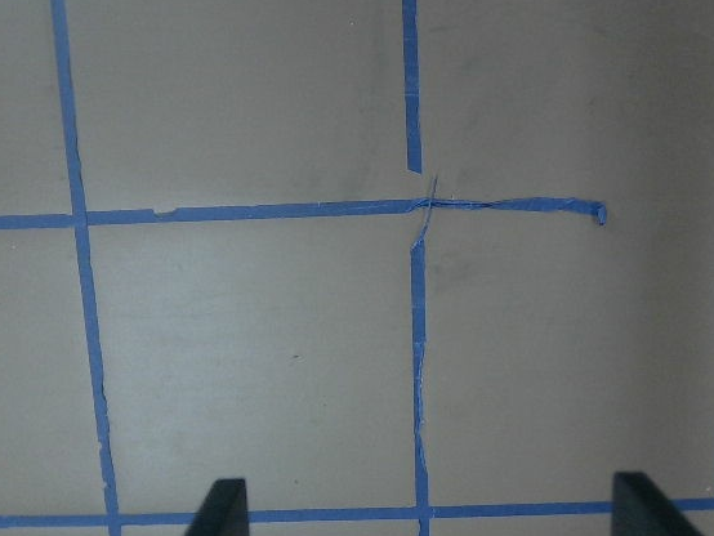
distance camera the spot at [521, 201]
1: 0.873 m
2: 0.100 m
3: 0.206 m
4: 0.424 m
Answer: 4
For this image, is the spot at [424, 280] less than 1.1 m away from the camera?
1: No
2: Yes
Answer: 2
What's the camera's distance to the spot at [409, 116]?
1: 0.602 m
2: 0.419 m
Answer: 2
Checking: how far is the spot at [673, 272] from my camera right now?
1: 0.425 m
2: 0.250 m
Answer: 1
